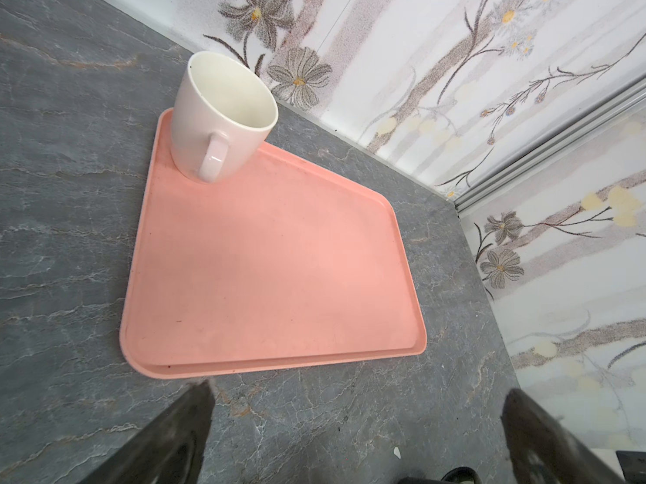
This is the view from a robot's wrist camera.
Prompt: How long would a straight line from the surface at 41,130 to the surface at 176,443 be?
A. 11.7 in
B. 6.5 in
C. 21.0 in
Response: A.

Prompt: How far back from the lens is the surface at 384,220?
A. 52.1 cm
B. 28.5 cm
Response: A.

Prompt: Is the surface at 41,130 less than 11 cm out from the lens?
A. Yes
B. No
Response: B.

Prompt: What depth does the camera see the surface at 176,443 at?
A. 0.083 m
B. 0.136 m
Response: A.

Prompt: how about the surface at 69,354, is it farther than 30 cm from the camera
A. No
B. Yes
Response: A.

